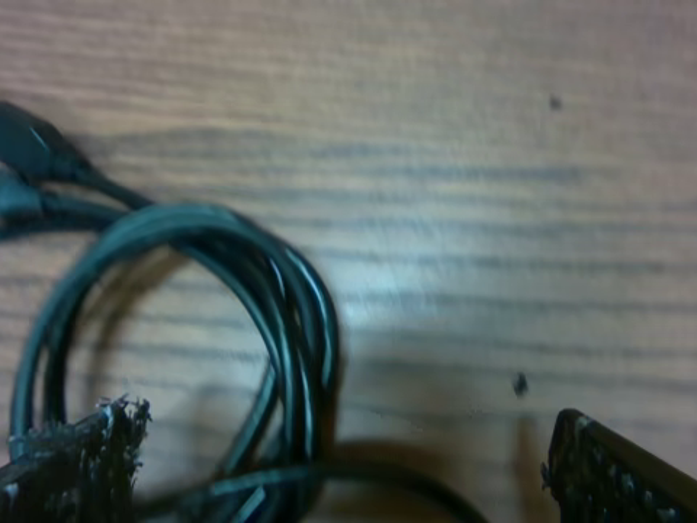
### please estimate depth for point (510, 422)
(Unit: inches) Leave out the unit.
4.7

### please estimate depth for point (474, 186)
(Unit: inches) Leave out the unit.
5.2

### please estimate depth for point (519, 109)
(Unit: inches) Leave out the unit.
5.4

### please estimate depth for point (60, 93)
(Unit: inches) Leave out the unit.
5.9

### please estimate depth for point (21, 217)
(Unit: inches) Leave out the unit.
5.6

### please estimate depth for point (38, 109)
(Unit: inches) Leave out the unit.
5.9

